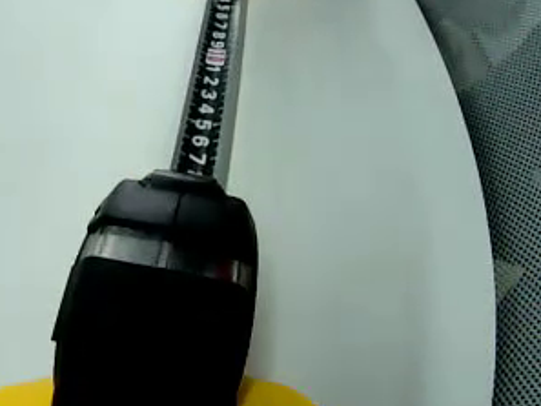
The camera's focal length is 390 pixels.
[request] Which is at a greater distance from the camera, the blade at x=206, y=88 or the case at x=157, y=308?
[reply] blade
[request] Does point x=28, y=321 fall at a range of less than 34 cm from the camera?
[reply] yes
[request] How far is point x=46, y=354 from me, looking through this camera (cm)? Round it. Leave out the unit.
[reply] 13
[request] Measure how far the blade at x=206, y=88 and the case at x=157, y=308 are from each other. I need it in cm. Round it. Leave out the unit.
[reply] 16
